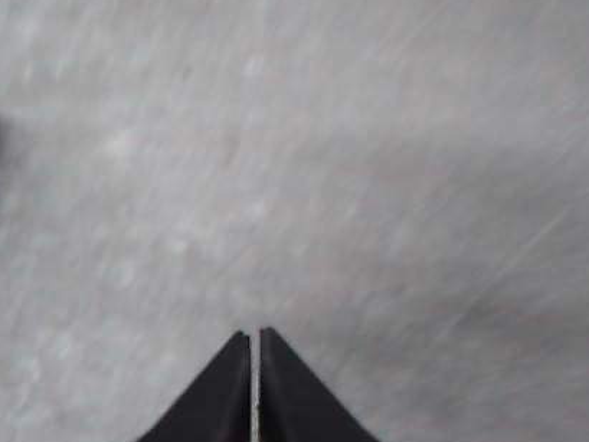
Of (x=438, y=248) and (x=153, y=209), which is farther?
(x=153, y=209)

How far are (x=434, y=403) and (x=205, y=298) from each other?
11.1 centimetres

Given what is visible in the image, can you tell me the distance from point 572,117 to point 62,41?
29.3 cm

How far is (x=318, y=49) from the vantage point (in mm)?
359

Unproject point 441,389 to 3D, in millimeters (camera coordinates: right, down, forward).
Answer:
(60, 69, 274)

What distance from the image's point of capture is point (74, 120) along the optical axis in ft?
1.204

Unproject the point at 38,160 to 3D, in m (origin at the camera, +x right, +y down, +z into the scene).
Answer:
(-0.144, -0.034, 0.359)

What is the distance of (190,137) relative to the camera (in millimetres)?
348

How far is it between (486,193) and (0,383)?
0.245m

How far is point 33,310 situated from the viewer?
1.046ft

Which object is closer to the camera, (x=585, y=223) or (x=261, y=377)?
(x=261, y=377)

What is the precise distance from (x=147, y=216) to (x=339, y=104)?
0.380 ft

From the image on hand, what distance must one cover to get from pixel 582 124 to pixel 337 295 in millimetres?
141

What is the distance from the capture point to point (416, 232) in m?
0.305

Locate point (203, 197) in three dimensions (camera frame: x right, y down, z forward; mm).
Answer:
(-47, -12, 331)

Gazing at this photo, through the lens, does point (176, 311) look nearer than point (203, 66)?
Yes

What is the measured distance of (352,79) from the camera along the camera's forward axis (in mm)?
347

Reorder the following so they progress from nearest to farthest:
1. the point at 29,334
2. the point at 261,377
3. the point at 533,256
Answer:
the point at 261,377 → the point at 533,256 → the point at 29,334

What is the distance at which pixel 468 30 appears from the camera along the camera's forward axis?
0.348 meters

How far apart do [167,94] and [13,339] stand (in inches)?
6.05

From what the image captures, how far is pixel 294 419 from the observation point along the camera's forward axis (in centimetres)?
9.1

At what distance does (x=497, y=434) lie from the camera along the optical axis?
0.867 feet

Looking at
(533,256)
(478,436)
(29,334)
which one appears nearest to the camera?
(478,436)
